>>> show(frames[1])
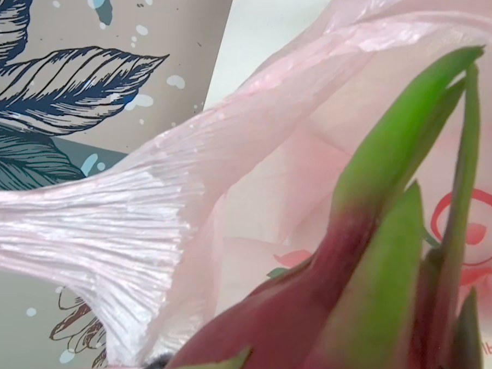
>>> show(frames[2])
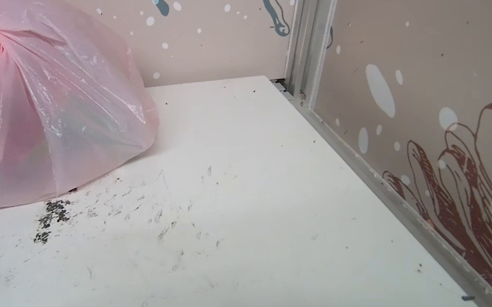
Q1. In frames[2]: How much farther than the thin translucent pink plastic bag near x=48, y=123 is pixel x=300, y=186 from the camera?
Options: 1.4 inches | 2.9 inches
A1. 2.9 inches

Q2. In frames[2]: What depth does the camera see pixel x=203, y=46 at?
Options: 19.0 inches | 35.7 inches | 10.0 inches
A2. 19.0 inches

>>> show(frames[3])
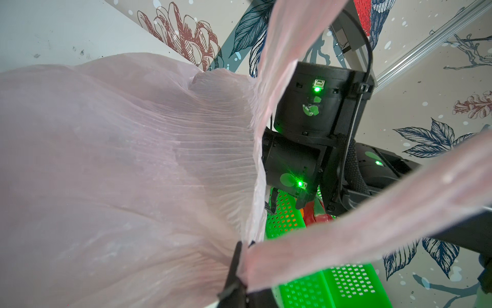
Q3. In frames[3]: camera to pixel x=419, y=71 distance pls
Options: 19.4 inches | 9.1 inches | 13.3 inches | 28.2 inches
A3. 28.2 inches

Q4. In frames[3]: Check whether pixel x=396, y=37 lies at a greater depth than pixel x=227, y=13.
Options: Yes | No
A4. Yes

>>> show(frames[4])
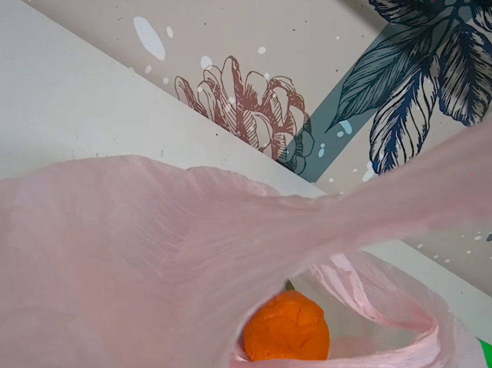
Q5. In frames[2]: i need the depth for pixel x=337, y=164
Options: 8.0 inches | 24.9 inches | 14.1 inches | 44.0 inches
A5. 14.1 inches

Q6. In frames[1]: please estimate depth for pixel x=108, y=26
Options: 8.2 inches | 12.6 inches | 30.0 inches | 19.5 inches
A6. 19.5 inches

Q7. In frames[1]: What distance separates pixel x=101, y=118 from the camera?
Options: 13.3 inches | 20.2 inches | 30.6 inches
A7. 20.2 inches

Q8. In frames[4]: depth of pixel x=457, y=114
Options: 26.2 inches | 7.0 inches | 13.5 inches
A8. 26.2 inches

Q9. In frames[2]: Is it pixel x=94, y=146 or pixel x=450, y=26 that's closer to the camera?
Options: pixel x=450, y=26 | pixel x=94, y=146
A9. pixel x=94, y=146

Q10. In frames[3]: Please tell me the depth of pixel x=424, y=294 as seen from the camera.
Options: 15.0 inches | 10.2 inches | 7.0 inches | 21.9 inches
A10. 21.9 inches

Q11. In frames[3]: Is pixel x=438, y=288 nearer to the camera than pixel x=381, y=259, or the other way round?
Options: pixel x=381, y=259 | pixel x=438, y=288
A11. pixel x=438, y=288

